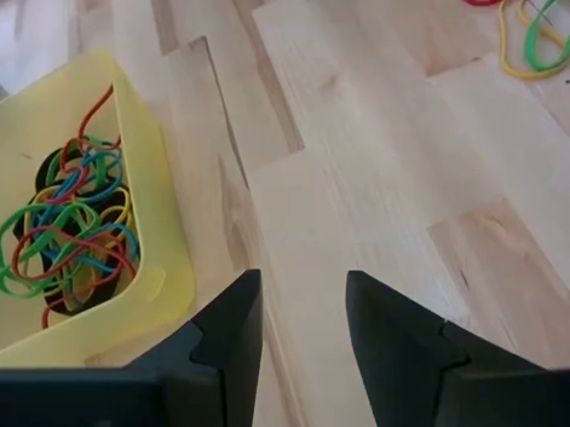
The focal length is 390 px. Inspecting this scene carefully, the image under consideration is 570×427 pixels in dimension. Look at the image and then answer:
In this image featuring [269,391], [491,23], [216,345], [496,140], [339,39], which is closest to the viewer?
[216,345]

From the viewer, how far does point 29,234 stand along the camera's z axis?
0.239 metres

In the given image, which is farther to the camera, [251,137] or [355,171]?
[251,137]

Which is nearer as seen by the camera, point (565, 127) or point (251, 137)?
point (565, 127)

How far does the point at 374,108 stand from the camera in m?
0.255

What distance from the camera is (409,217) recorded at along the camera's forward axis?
0.715 ft

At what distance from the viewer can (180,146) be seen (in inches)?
11.39

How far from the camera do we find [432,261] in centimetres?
20.4

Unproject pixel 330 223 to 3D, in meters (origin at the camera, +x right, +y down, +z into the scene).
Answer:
(0.026, 0.006, 0.230)

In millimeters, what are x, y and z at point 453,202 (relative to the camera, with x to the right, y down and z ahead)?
(90, -6, 214)

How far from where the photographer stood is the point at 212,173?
10.63 inches

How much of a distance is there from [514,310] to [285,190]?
5.43 inches

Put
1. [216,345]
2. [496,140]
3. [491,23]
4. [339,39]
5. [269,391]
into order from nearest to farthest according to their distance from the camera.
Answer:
1. [216,345]
2. [269,391]
3. [496,140]
4. [491,23]
5. [339,39]

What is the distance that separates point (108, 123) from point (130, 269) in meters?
0.138

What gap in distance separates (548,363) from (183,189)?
0.226m

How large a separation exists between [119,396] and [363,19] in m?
0.309

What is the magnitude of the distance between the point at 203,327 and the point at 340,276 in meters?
0.151

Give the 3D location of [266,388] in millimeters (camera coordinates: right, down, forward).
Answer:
(-10, 91, 200)

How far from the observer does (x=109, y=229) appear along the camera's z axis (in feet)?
0.793

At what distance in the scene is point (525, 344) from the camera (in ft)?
0.584

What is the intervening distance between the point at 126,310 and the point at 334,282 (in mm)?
107

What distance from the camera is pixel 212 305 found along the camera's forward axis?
8.1cm
